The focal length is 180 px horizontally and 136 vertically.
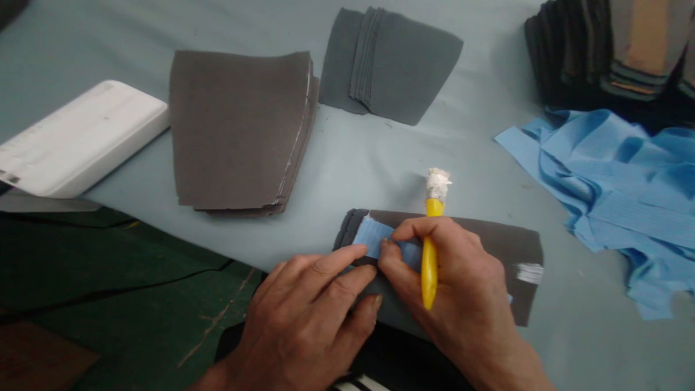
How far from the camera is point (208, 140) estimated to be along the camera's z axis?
157 mm

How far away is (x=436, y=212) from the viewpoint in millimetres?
169

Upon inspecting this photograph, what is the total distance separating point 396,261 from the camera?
15.3cm

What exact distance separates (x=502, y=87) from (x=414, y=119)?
0.583 ft

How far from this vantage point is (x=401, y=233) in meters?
0.152

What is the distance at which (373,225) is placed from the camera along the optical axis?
0.616ft

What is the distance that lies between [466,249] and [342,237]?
107 millimetres

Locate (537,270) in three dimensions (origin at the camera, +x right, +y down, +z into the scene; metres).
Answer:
(0.207, 0.109, 0.211)

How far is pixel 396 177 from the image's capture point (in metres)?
0.222

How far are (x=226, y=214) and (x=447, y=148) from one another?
0.906ft

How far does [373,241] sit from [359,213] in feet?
0.132

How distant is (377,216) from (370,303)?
0.100 meters

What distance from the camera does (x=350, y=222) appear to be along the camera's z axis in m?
0.194

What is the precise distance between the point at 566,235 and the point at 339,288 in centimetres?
30.4

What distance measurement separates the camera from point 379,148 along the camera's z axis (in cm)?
22.3

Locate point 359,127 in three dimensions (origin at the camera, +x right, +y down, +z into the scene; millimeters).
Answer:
(15, -111, 225)

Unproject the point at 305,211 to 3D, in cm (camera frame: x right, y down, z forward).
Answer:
(-4.5, 2.3, 19.3)

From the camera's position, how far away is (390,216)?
0.199 m
